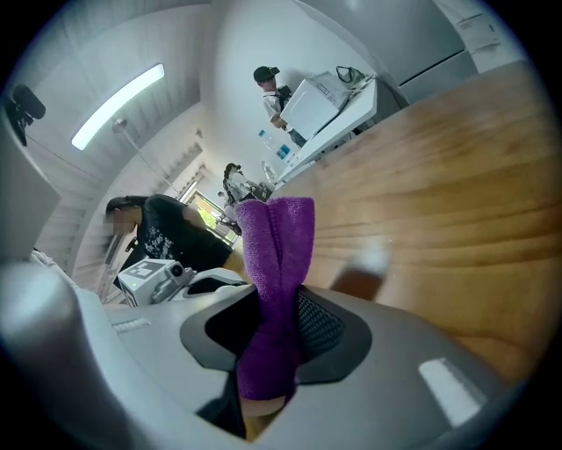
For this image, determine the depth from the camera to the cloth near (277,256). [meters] Approx. 0.099 m.
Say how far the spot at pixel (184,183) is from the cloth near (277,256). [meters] Approx. 5.232 m.
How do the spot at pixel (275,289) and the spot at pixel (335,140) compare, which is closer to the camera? The spot at pixel (275,289).
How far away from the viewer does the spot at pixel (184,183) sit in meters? Approx. 3.920 m.
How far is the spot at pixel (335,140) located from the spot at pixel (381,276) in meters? Approx. 0.471 m.
